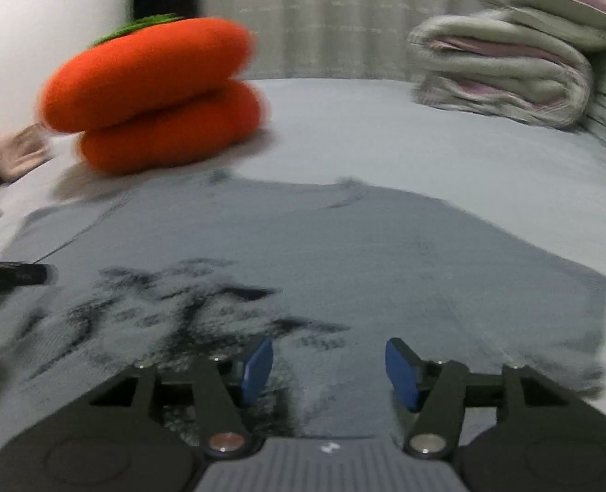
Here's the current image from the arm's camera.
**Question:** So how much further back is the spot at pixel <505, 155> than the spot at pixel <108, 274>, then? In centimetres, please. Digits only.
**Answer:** 19.8

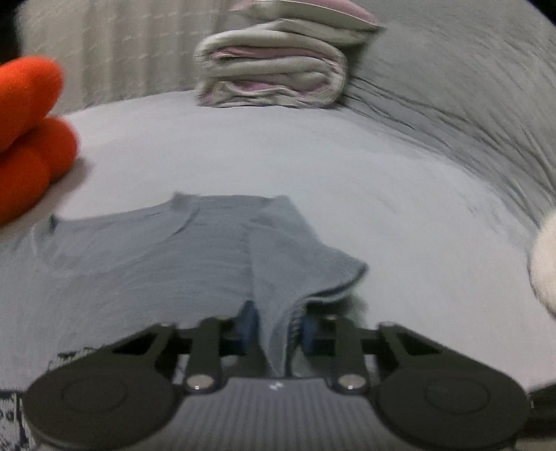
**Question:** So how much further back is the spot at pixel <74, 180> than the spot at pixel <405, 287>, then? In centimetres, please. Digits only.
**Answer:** 9.9

